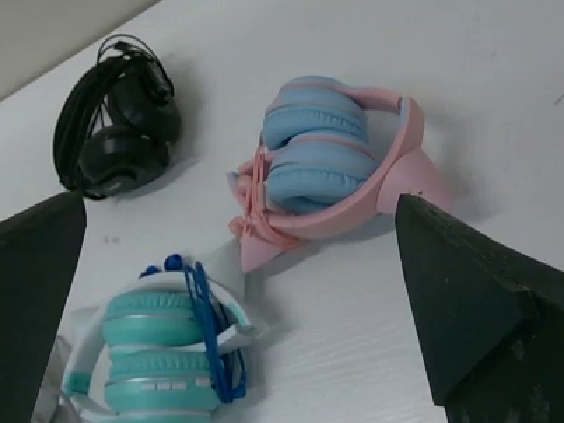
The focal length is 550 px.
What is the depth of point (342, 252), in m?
0.428
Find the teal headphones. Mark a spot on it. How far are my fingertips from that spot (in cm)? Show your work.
Where the fingertips would meet: at (237, 206), depth ≈ 14.9 cm
Teal headphones: at (170, 349), depth ≈ 39.4 cm
Ahead = object depth - fingertip depth = 39.4 - 14.9 = 24.5 cm
Right of the fingertips ≈ -5.8 cm
Down from the fingertips ≈ 13.4 cm
Distance = √(ahead² + right² + down²) = √(24.5² + (-5.8)² + 13.4²) = 28.5 cm
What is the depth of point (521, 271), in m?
0.091
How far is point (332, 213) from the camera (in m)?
0.385
